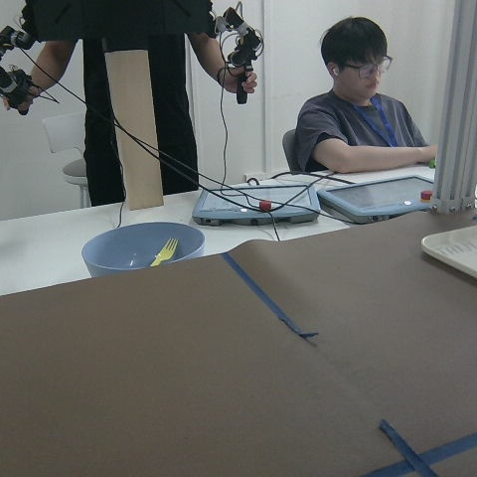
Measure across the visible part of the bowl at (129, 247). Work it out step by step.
Real size ≈ 19.4 cm
Edge pixels: (83, 256), (203, 234)
Apparent size = √((203 − 83)² + (256 − 234)²) = 122 px
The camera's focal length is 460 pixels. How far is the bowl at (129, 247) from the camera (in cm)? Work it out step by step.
Distance = focal length × real size ÷ apparent size = 460 × 19.4 ÷ 122 = 73.1 cm
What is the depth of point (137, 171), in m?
1.182
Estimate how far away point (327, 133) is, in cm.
146.0
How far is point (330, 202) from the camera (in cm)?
108.5
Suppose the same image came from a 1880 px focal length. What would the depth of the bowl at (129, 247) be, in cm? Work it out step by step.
Distance = focal length × real size ÷ apparent size = 1880 × 19.4 ÷ 122 = 299.0 cm
